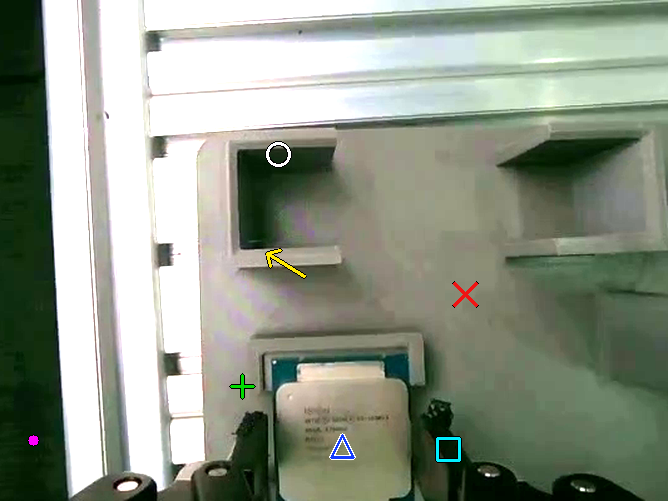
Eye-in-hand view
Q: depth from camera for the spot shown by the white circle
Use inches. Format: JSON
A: {"answer_in": 5.8}
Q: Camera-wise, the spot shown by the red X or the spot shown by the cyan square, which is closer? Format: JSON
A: {"answer": "spot shown by the cyan square"}
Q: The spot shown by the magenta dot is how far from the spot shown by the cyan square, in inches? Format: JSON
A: {"answer_in": 44.1}
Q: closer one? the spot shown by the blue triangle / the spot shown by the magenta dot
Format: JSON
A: {"answer": "spot shown by the blue triangle"}
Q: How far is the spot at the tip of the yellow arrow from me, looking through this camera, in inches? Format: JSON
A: {"answer_in": 5.4}
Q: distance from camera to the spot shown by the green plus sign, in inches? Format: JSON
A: {"answer_in": 6.9}
